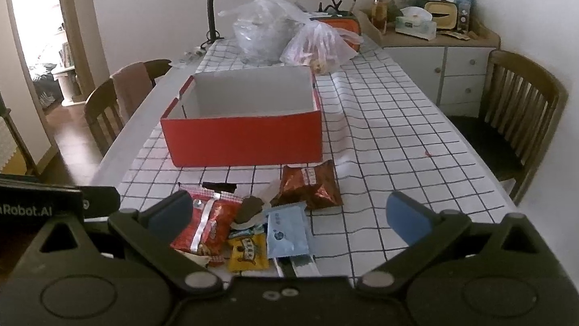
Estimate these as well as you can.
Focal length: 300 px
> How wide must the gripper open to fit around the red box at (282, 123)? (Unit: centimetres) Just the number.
26.8
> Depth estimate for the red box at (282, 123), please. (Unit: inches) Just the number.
18.6
